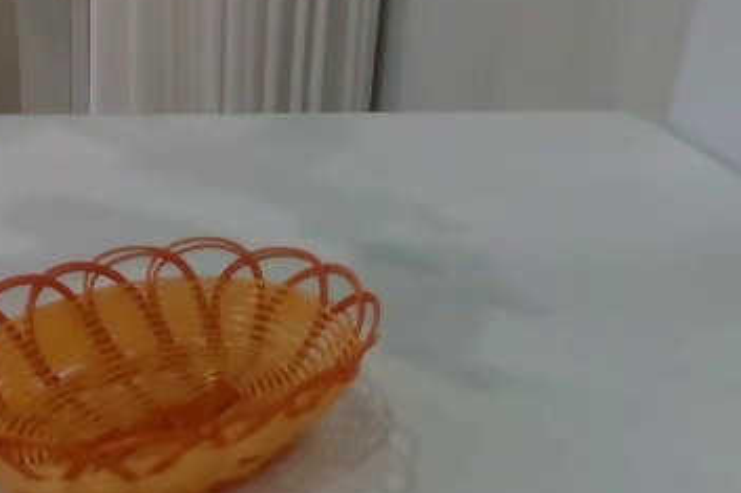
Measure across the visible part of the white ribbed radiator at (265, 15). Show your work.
Real span ≈ 40.5 cm
Edge pixels: (91, 15), (378, 15)
Apparent span = 378 - 91 = 287 px
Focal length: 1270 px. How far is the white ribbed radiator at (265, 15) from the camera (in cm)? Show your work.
Depth = focal length × real span / apparent span = 1270 × 40.5 / 287 = 179.2 cm
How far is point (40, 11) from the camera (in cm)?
222.9
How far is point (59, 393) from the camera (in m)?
0.477
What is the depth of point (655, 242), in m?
0.685
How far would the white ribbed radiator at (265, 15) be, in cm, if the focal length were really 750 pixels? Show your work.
Depth = focal length × real span / apparent span = 750 × 40.5 / 287 = 105.8 cm
